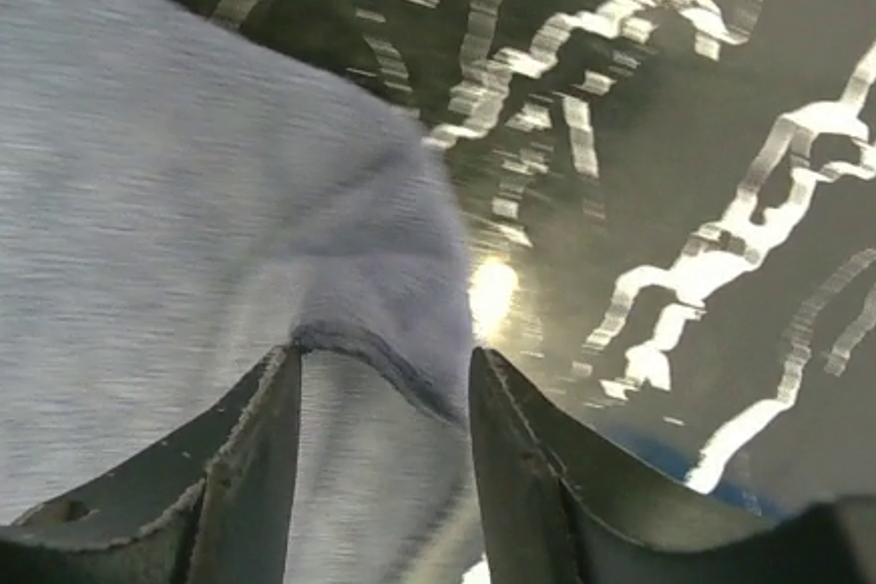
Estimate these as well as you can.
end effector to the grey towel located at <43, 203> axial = 1.1 inches.
